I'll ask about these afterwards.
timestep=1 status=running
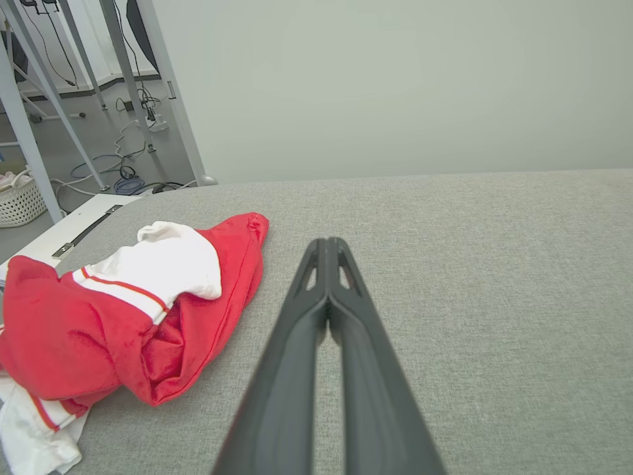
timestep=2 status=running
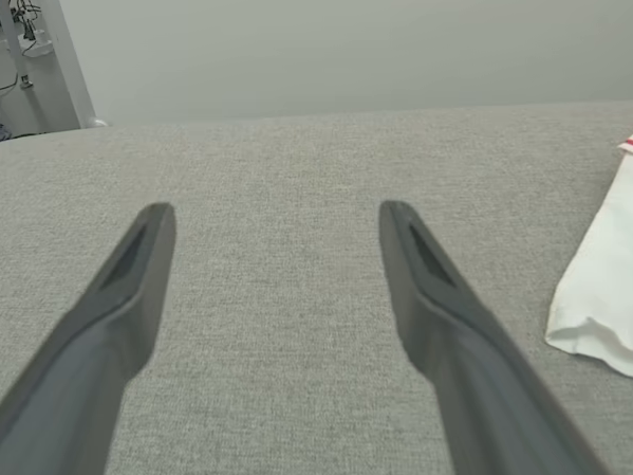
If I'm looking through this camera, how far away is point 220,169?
It's roughly 342mm from the lens.
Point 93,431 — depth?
It's 67mm away.
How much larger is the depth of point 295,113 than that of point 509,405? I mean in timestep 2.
Close to 602mm.
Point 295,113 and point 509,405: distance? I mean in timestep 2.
Roughly 633mm in a straight line.
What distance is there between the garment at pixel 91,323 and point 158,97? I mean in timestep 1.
They're about 2446mm apart.
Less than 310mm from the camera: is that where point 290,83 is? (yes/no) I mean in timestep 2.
No.
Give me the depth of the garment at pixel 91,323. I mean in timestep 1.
Its depth is about 196mm.
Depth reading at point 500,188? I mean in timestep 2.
Roughly 308mm from the viewpoint.
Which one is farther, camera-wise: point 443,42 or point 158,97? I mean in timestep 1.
Point 158,97, it's more distant.
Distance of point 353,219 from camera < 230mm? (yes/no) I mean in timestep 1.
No.
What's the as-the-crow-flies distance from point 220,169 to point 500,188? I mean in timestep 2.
Around 174mm, point to point.
